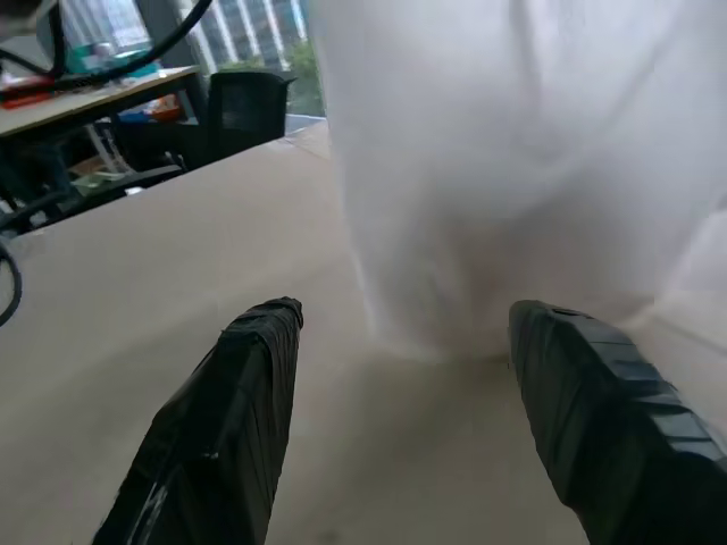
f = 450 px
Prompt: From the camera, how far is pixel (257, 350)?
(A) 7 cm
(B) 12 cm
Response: (A)

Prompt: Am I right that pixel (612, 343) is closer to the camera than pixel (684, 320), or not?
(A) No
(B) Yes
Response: (B)

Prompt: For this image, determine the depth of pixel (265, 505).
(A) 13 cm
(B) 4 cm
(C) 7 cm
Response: (C)

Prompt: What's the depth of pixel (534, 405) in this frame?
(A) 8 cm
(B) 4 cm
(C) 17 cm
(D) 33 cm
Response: (A)

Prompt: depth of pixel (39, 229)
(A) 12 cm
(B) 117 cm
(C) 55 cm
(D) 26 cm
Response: (C)

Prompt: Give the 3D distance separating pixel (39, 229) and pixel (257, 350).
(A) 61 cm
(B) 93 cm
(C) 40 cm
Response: (A)

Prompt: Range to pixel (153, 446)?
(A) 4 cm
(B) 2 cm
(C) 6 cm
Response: (C)

